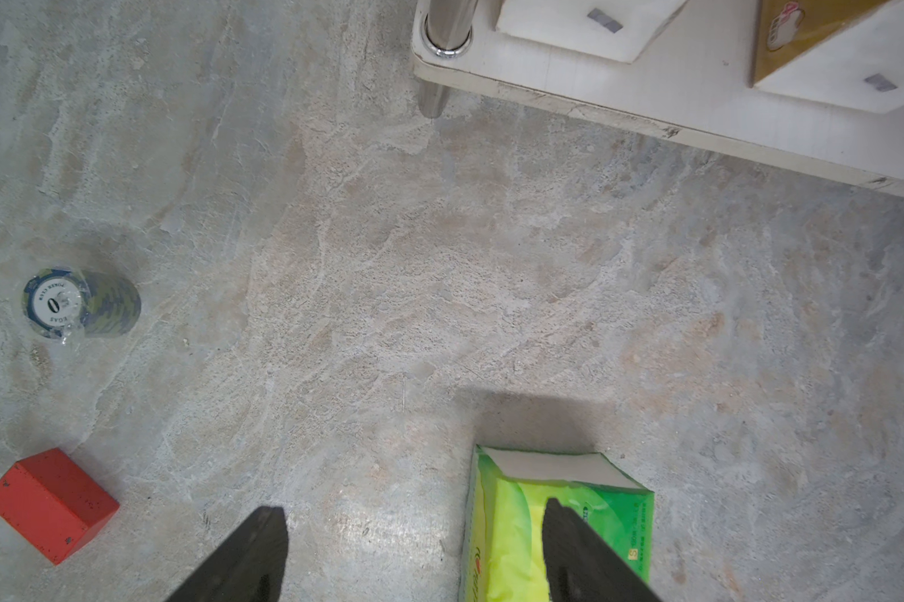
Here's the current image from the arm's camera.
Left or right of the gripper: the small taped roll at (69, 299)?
Left
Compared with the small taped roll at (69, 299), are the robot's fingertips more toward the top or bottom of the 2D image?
Bottom
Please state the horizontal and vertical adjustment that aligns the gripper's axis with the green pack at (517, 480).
Right 5.7 centimeters and down 9.4 centimeters
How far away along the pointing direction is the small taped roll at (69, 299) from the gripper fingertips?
13.3 centimeters
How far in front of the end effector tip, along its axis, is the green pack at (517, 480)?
8.9 centimeters
